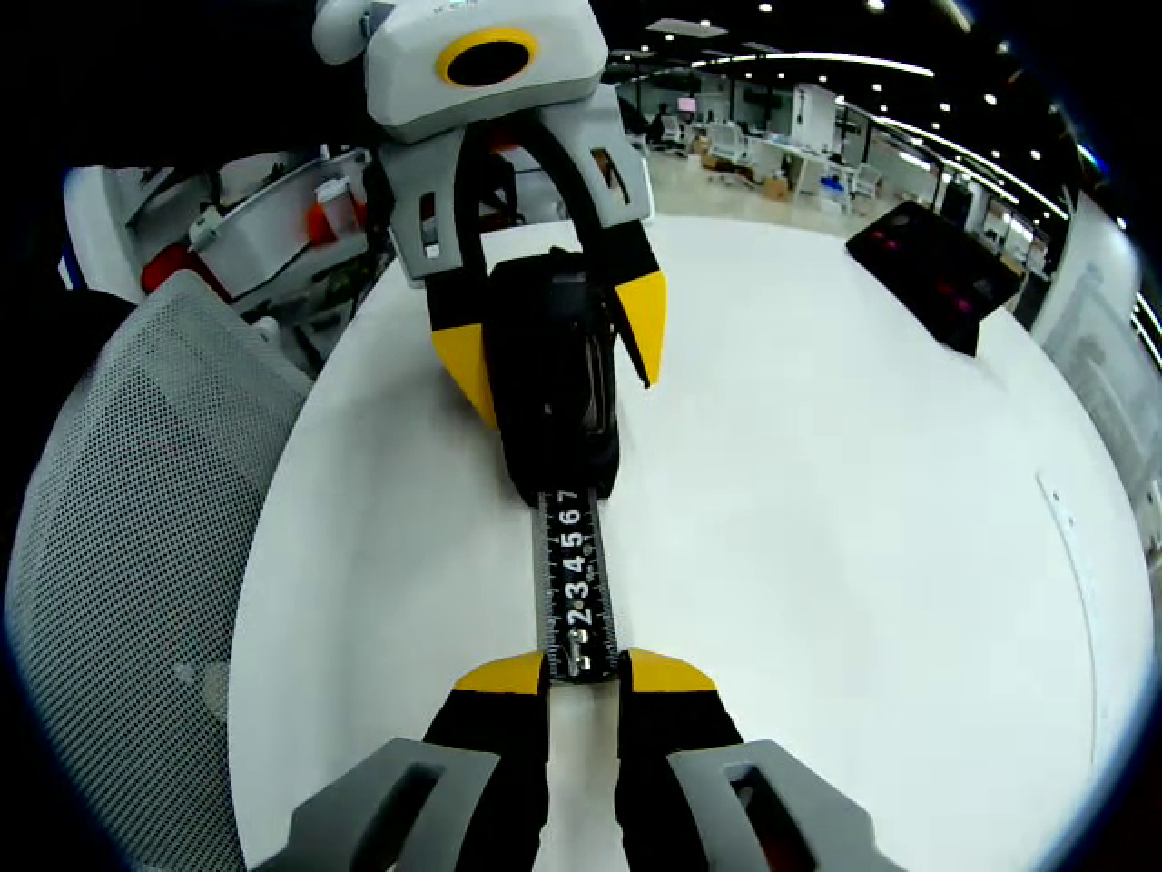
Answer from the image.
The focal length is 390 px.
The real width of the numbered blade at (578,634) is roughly 2.3 cm.
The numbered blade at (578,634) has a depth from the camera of 11.9 cm.
